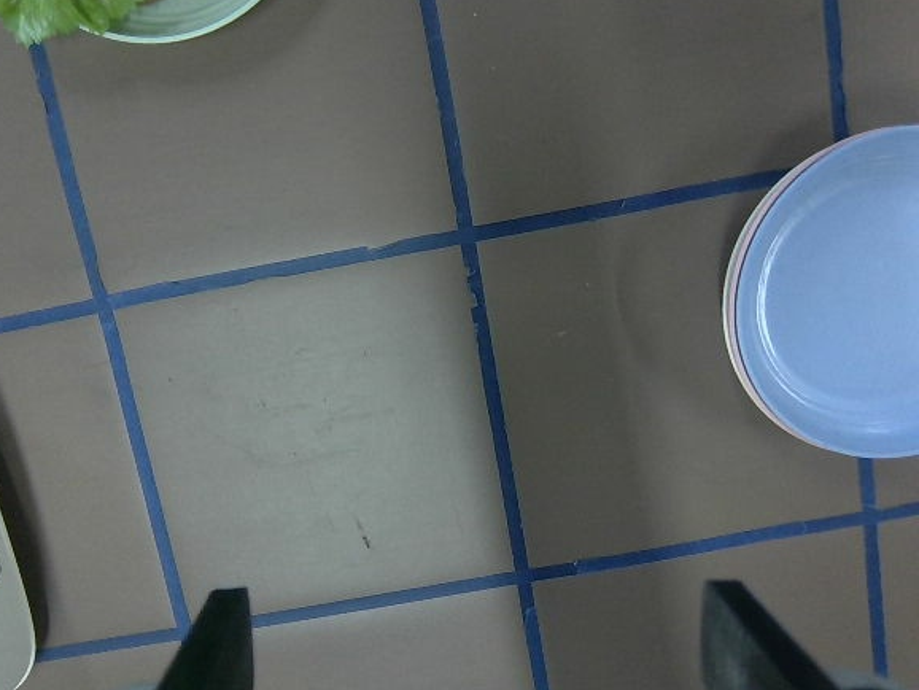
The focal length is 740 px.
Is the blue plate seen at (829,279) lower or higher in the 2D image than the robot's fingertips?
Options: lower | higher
higher
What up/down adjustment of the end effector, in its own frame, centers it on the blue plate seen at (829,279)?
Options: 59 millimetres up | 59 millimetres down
59 millimetres up
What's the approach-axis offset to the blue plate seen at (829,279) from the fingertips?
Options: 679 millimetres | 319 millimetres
319 millimetres
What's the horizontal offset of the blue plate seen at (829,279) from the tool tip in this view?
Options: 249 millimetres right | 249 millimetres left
249 millimetres right
